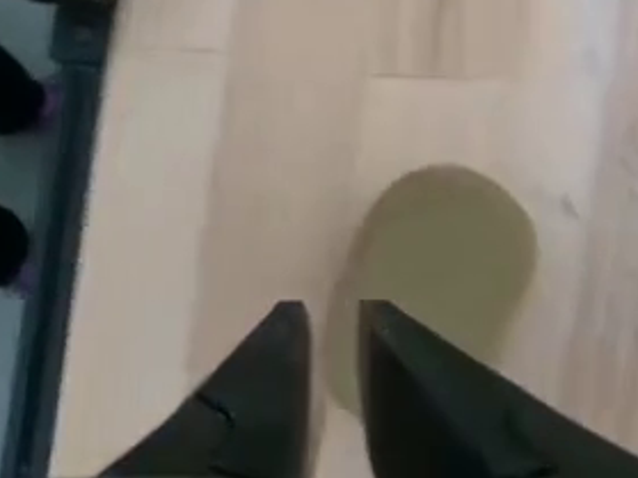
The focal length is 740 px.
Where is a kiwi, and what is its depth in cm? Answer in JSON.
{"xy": [442, 255], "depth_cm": 18.2}
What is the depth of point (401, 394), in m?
0.080
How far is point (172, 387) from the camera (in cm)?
24.5
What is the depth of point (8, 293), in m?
1.207
